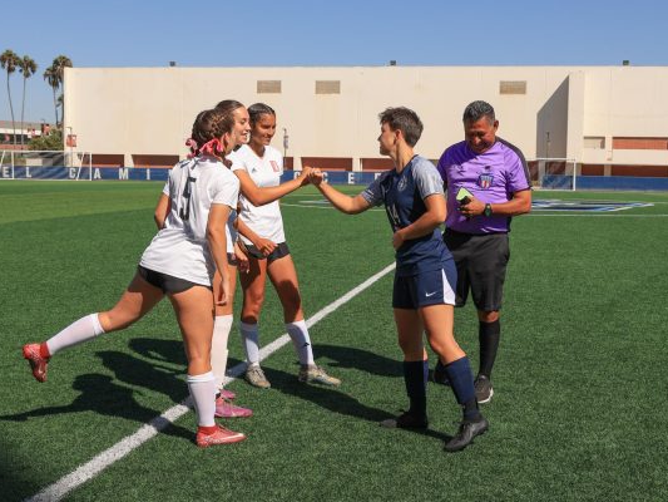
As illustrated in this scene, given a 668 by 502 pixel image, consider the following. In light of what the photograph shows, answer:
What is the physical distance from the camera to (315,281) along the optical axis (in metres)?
10.3

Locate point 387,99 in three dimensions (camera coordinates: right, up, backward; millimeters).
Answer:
(4782, 13404, -69474)

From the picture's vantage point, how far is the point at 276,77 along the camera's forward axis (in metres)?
71.0

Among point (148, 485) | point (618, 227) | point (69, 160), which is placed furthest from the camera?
point (69, 160)

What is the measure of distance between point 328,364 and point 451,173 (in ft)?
5.96

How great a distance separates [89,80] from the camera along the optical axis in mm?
73960

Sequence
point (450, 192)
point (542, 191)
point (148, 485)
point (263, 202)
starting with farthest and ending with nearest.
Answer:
point (542, 191), point (450, 192), point (263, 202), point (148, 485)

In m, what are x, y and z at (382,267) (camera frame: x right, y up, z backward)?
(0.74, -0.26, -11.87)

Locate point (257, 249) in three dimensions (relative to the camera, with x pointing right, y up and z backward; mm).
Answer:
(-527, 13, -5387)

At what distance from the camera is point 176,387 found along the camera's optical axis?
5.58 meters

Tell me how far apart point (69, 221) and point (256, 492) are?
54.0 ft

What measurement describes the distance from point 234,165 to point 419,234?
156cm

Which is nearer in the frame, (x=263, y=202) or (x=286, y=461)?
(x=286, y=461)

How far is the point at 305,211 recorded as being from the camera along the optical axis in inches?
937

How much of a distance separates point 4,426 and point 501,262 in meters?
3.45

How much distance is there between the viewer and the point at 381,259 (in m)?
12.9

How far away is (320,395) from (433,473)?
5.07 feet

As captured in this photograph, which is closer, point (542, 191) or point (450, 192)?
point (450, 192)

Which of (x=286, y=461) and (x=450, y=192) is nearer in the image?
(x=286, y=461)

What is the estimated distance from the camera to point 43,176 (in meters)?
58.6

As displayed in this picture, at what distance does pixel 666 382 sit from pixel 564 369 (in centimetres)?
73

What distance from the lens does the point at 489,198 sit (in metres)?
5.64

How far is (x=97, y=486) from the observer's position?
148 inches
